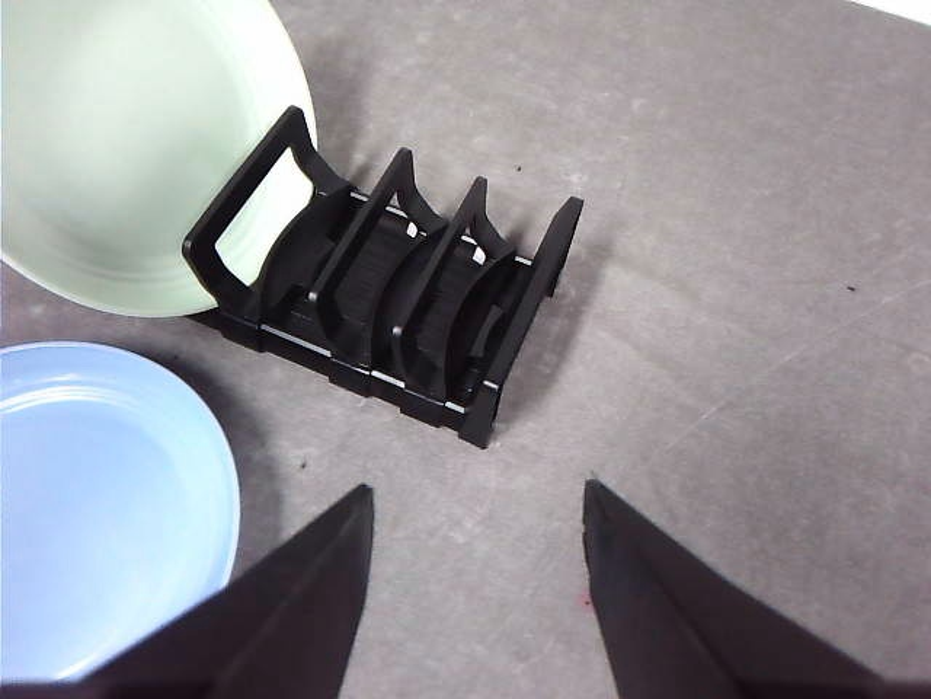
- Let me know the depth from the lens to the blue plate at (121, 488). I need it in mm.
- ~327 millimetres.
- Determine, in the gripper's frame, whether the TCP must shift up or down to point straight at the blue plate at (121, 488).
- Down.
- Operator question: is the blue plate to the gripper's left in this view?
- Yes.
